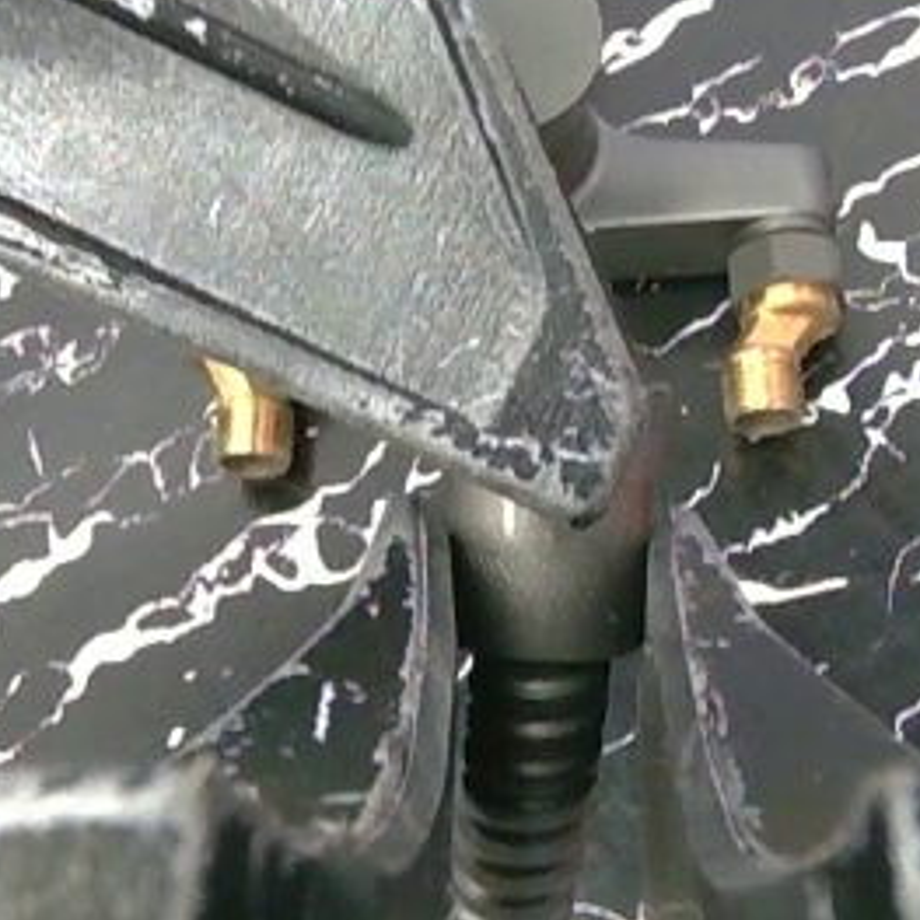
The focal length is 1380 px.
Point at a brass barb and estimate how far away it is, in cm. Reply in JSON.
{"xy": [792, 320], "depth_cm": 34.2}
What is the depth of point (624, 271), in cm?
37.1
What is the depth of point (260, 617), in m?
0.34
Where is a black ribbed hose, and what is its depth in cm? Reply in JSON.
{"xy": [536, 715], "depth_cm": 12.7}
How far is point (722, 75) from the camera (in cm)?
41.9
